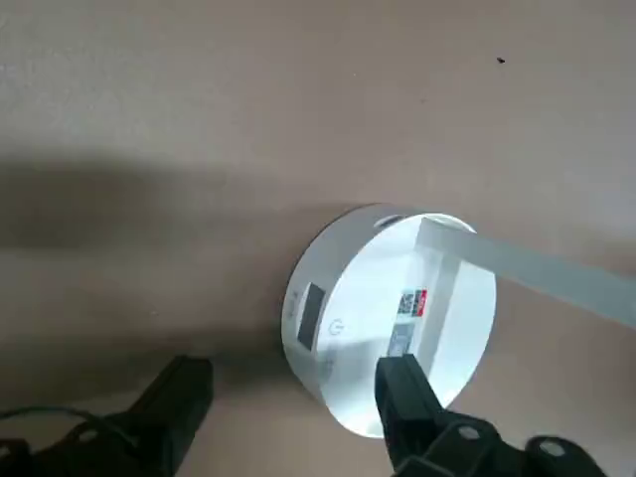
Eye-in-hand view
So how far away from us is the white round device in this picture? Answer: Maybe 17.1 centimetres.
